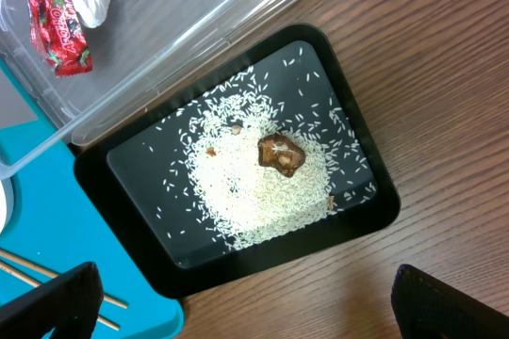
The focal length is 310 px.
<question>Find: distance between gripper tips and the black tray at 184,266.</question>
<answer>11.7 in.</answer>
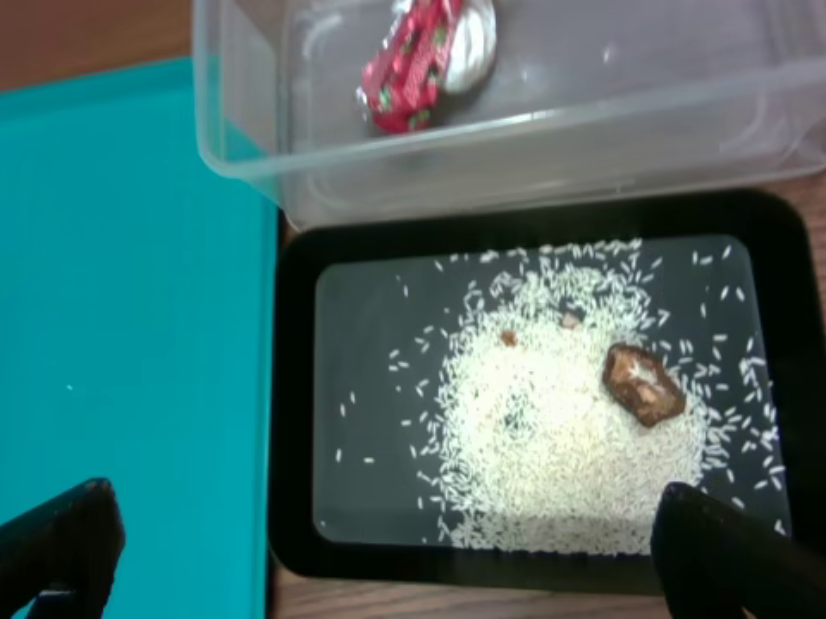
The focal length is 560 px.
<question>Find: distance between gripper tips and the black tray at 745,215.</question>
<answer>11.1 in.</answer>
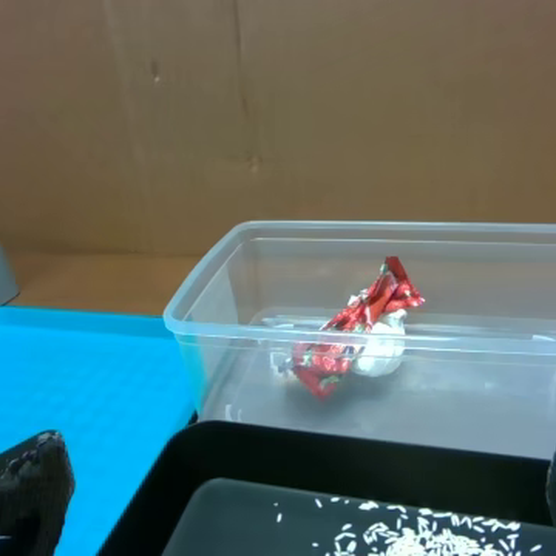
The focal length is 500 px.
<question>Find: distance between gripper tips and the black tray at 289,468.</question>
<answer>9.0 in.</answer>
